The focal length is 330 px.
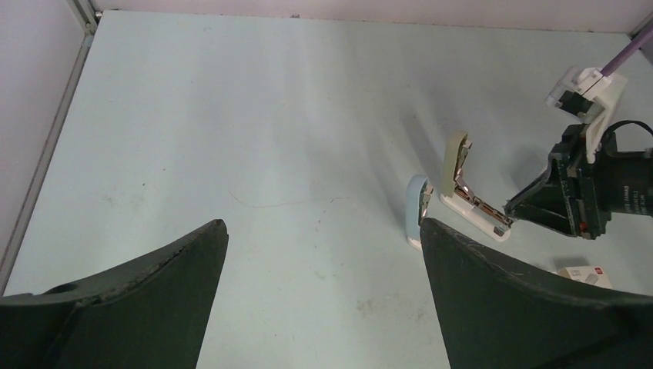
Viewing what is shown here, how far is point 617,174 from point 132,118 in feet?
1.891

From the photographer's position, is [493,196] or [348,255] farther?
[493,196]

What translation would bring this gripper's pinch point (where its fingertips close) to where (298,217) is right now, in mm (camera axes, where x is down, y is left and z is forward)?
(25, 37, 284)

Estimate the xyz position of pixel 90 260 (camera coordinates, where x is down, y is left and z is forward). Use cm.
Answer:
(8.7, 27.6, 37.9)

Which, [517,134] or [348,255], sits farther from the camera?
[517,134]

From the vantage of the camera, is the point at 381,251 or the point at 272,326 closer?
the point at 272,326

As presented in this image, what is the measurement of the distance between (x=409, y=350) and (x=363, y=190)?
0.208 meters

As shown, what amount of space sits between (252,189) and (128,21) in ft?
1.340

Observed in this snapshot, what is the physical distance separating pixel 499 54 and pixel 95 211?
0.743m

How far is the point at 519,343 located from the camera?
73mm

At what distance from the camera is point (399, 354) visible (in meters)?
0.369

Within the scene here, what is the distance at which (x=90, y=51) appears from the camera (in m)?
0.532

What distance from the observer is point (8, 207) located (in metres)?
0.417

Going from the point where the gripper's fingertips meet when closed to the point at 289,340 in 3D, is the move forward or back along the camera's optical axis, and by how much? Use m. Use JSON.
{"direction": "forward", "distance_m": 0.213}

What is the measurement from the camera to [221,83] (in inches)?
20.89

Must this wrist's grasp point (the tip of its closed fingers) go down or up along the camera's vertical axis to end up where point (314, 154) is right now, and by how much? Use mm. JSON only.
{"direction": "up", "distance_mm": 63}

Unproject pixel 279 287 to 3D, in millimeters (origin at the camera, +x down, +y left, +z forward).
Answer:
(121, 59, 389)

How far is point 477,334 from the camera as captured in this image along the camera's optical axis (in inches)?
3.68

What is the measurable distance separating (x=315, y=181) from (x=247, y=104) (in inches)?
6.75

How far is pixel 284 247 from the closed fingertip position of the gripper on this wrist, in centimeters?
27.5

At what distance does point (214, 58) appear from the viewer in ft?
1.822

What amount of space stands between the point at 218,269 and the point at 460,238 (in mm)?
96

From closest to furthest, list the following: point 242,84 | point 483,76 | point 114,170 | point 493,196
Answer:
point 114,170
point 493,196
point 242,84
point 483,76

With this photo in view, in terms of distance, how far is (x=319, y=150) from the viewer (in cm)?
49.0

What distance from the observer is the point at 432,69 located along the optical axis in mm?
611

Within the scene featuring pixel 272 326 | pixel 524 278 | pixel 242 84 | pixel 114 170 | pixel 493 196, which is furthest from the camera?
pixel 242 84

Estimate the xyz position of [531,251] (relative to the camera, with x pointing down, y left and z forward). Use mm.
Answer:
(92, -279, 453)
